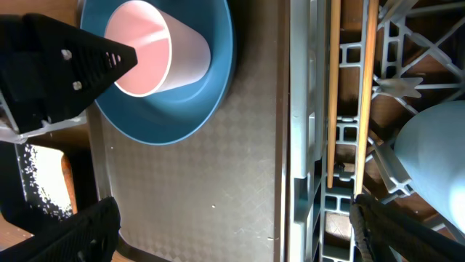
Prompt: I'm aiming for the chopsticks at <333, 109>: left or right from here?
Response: right

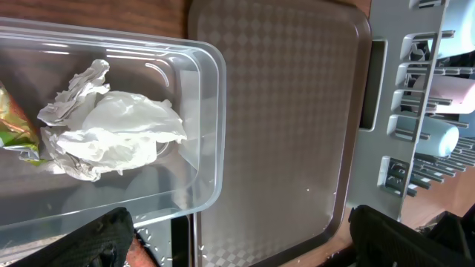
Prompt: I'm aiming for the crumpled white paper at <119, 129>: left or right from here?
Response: left

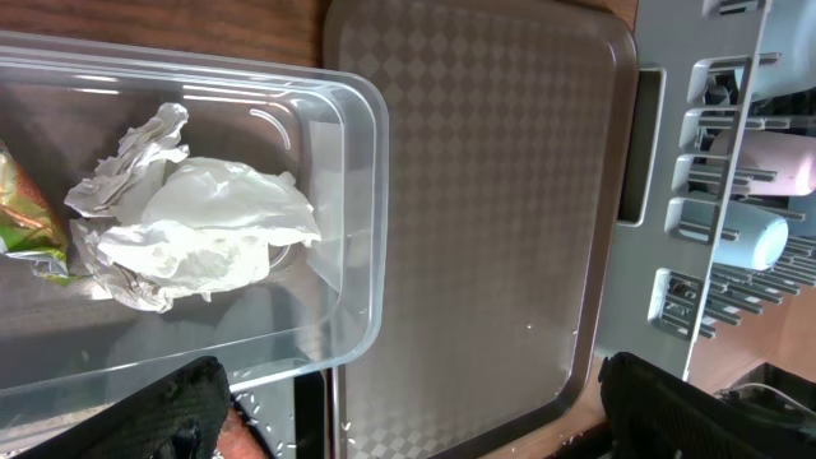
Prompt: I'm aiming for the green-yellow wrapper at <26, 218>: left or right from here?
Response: left

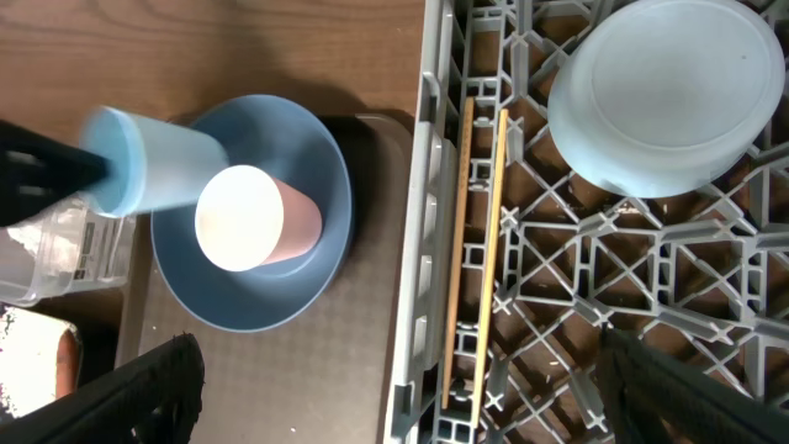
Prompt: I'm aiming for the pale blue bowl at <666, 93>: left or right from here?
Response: right

